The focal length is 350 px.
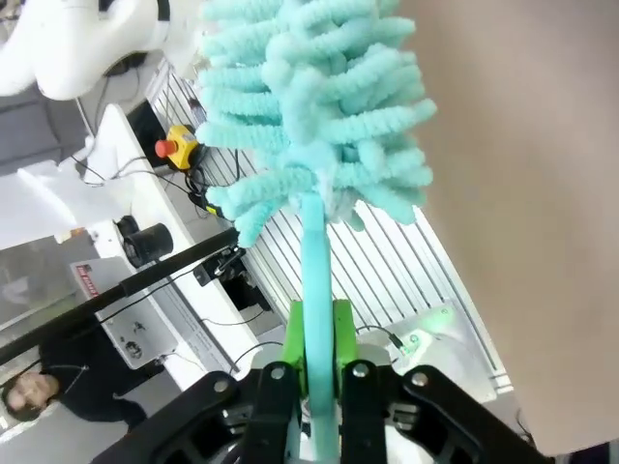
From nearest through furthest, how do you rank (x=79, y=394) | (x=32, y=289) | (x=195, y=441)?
(x=195, y=441) < (x=79, y=394) < (x=32, y=289)

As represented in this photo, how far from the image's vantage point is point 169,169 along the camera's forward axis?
2.665ft

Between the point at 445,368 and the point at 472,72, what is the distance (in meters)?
0.451

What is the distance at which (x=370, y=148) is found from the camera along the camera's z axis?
0.095 metres

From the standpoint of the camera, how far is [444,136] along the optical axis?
359 mm

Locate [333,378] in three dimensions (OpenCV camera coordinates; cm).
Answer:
(0.8, 4.7, 11.0)

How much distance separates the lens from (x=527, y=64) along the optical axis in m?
0.276

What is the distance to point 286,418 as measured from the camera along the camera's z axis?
0.082 meters

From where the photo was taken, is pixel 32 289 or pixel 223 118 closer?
pixel 223 118

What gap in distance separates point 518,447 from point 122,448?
10.1cm

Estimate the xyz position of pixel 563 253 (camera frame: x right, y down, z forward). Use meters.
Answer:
(0.286, 0.017, 0.320)

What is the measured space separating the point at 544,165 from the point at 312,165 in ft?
1.070

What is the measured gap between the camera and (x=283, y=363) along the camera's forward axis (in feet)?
0.339

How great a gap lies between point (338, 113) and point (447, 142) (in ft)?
1.011

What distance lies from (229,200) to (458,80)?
32.6cm

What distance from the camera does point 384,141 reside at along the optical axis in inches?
3.91

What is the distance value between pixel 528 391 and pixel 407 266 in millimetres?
299

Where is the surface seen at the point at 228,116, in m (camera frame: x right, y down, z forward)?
(-0.026, -0.040, 0.106)

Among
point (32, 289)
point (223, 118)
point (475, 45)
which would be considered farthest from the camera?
point (32, 289)

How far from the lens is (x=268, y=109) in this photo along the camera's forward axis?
10.1 cm

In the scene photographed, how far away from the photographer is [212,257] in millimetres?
761

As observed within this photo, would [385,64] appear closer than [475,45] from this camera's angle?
Yes

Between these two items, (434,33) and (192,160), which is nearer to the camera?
(434,33)
